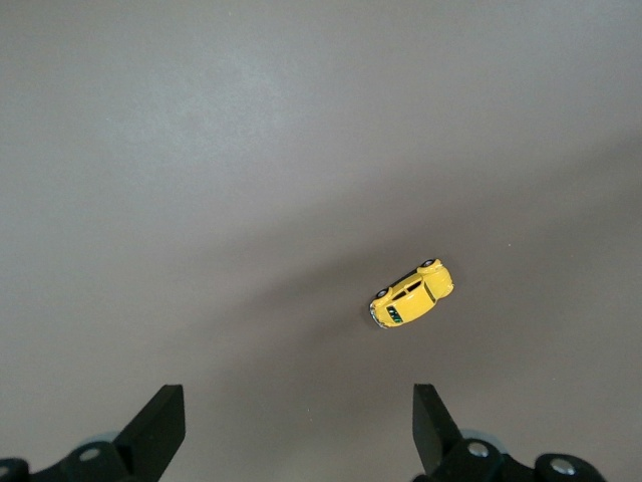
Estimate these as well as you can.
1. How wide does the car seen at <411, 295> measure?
5.1 cm
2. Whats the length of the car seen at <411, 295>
11.0 cm
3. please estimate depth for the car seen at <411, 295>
46.4 cm
